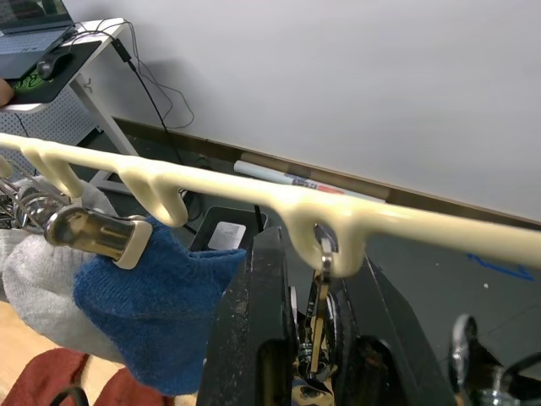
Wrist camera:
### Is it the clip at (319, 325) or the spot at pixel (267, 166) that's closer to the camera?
The clip at (319, 325).

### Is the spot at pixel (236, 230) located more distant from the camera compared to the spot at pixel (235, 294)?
Yes.

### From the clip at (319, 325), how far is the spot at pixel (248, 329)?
2.3 cm.

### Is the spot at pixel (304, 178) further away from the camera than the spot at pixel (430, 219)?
Yes.

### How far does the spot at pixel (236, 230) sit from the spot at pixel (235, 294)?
108.5 cm.

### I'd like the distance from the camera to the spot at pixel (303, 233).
7.0 cm.

